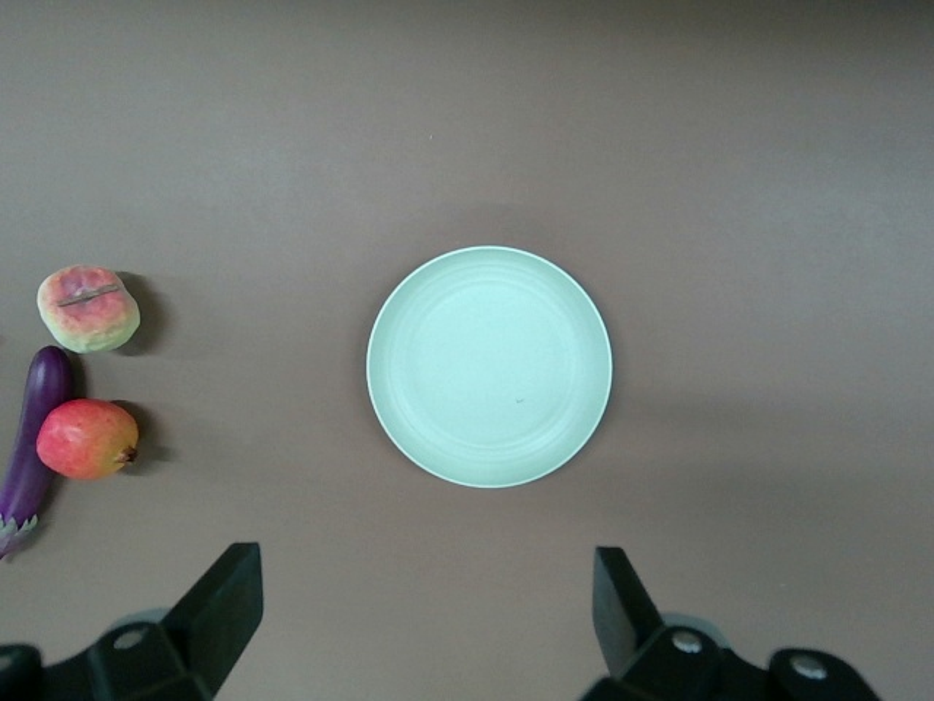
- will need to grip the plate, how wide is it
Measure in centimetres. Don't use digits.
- Twenty-three centimetres
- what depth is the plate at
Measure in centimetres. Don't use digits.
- Fifty-four centimetres
